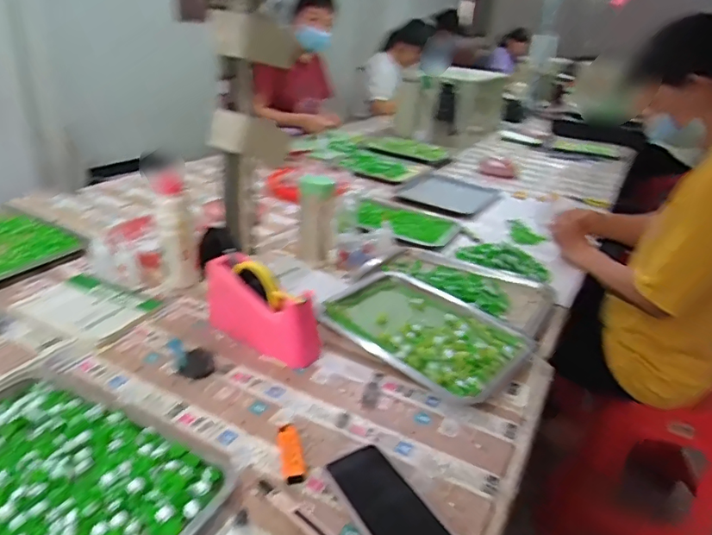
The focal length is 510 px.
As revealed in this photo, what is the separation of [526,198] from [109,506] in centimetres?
155.6

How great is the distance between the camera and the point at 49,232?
104.2 cm

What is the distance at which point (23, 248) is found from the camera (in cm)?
101.1

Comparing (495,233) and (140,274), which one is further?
(495,233)

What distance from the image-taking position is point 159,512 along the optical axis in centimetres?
50.3

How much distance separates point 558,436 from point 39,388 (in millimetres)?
1211

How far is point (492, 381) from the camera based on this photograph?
2.371ft

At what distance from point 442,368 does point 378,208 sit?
2.621ft

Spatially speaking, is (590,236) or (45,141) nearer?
(590,236)

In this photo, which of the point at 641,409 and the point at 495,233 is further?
the point at 495,233

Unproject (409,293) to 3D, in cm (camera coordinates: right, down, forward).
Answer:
(9.7, 4.8, 93.6)

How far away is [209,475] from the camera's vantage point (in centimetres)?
55.1

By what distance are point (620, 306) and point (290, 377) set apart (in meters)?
0.776

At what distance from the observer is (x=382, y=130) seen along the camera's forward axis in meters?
2.548

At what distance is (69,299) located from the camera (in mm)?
876

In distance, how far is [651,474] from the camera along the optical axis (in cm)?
156.0

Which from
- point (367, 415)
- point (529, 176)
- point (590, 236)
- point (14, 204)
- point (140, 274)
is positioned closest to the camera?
point (367, 415)

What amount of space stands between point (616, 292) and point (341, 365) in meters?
0.686

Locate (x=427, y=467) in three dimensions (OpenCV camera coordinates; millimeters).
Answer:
(84, 234, 600)

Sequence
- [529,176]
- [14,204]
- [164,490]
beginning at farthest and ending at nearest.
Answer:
[529,176], [14,204], [164,490]

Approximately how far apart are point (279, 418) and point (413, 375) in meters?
0.198

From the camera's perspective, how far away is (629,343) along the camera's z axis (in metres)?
1.122

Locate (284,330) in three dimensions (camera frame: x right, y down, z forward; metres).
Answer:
(-0.103, 0.090, 0.735)
